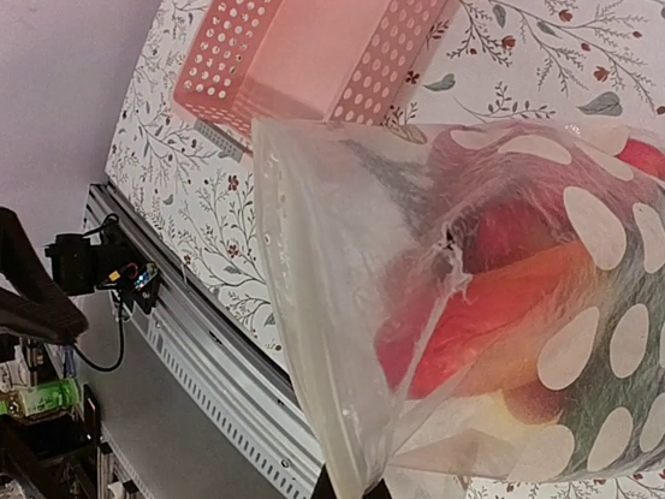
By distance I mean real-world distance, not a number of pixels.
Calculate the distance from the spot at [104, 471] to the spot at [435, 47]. 1016 mm
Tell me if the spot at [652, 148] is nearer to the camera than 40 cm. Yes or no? yes
